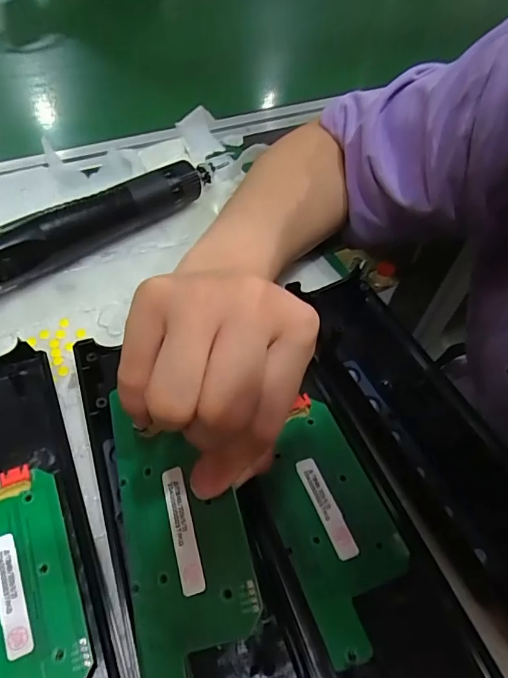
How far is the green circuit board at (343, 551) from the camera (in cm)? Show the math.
Edge pixels: (280, 436), (372, 656)
Physical size: about 11.5 cm
Apparent size = sqrt((372 - 280)^2 + (656 - 436)^2) = 238 px
Focal length: about 470 px
Depth = focal length * physical size / apparent size = 470 * 11.5 / 238 = 22.7 cm
